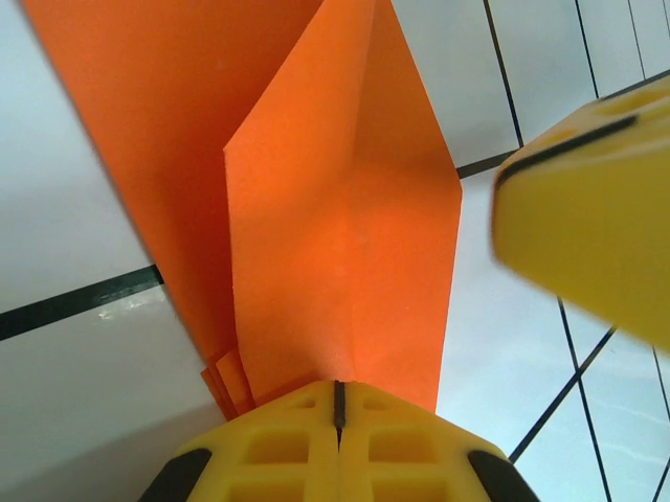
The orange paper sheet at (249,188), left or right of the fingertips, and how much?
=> Left 1.8 cm
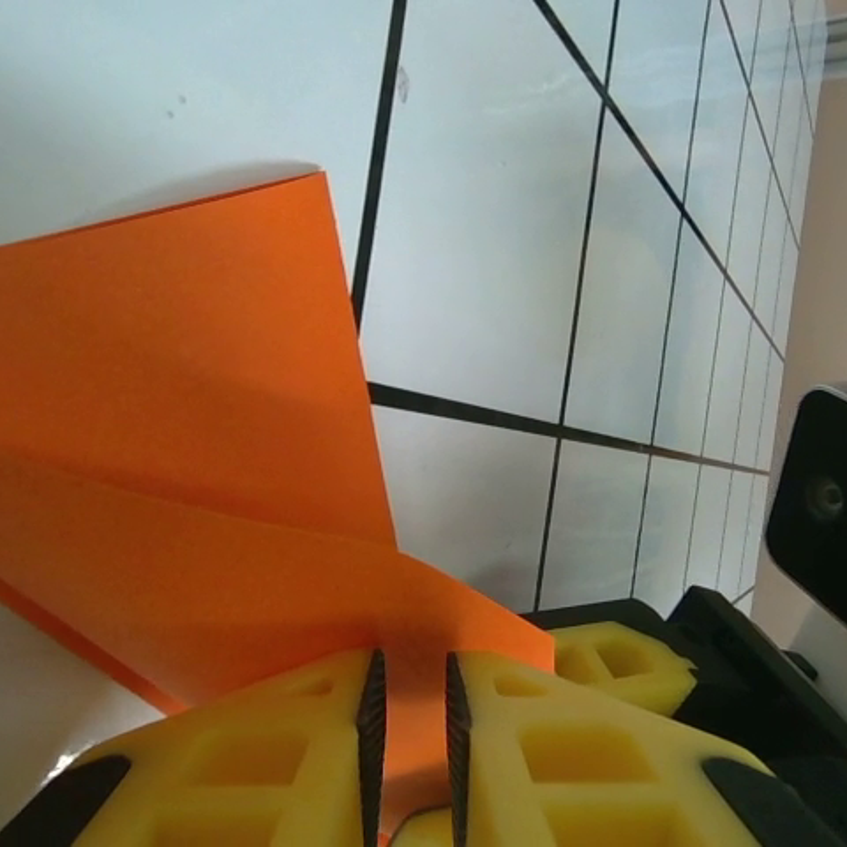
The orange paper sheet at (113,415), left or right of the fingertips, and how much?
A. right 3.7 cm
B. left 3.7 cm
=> B
